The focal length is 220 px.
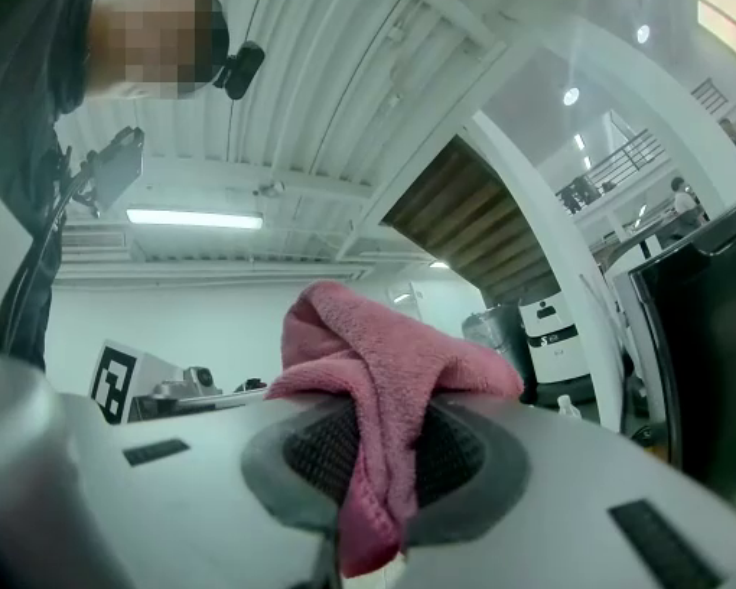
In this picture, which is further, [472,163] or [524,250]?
[524,250]

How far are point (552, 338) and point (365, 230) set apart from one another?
2.25m

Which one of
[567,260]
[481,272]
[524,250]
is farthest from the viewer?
[481,272]

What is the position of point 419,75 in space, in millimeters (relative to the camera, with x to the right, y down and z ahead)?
(348, -1606, 1119)

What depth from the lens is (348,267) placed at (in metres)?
3.20

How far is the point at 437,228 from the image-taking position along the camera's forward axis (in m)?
2.54

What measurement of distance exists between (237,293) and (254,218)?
141.2cm

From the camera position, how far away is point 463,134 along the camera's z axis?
159.9cm

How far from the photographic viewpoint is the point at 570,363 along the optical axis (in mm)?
1340

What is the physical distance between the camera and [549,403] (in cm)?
145.4

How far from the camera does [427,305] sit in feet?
12.76

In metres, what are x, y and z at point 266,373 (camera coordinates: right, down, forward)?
(-1.282, 1.000, 2.591)

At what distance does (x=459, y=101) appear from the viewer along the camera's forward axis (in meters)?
1.13

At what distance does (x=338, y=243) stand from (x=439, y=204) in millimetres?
1431

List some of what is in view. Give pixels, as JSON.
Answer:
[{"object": "cloth", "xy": [375, 400]}]

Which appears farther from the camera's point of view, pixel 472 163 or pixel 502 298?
pixel 502 298

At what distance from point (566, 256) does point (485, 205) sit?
1394 millimetres

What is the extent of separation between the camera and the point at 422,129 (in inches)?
55.84
